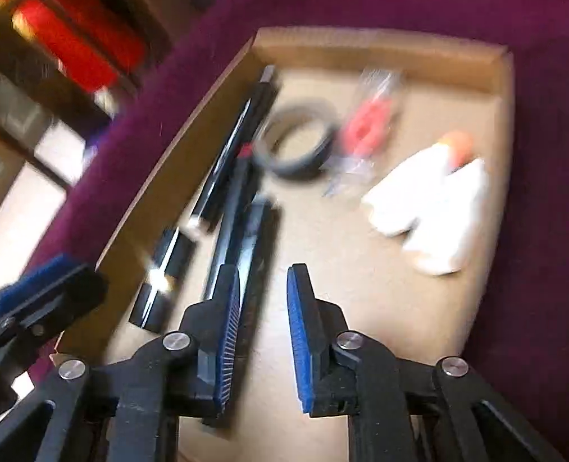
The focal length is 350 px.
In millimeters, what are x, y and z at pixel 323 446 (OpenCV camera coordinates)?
(21, 111, 151)

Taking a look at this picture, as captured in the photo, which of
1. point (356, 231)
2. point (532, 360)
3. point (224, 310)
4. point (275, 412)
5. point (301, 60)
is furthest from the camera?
point (301, 60)

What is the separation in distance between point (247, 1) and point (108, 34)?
0.875 m

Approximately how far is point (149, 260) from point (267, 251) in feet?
0.314

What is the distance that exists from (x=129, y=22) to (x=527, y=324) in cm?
152.7

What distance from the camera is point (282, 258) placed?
204 mm

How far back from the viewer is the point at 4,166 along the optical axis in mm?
2171

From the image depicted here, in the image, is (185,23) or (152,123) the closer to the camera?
(152,123)

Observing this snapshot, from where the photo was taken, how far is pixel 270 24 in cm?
32.0

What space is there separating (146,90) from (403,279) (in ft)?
1.117

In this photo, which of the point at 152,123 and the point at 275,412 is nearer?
the point at 275,412

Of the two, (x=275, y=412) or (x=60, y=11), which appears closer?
(x=275, y=412)

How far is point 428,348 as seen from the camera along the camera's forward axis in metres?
0.153

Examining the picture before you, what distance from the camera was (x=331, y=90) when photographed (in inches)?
9.70

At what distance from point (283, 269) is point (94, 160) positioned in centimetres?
26.5

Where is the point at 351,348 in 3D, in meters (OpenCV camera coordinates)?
(0.017, 0.030, 0.083)

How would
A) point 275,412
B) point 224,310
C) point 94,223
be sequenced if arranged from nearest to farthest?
1. point 224,310
2. point 275,412
3. point 94,223

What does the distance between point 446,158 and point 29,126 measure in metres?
3.102

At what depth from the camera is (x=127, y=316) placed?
0.232m

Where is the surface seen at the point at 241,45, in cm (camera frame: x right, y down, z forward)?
(-4.4, -19.4, 32.4)

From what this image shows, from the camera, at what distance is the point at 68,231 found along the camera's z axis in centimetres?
29.8

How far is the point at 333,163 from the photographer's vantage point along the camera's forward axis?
21.7 cm

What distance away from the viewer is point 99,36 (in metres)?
0.885
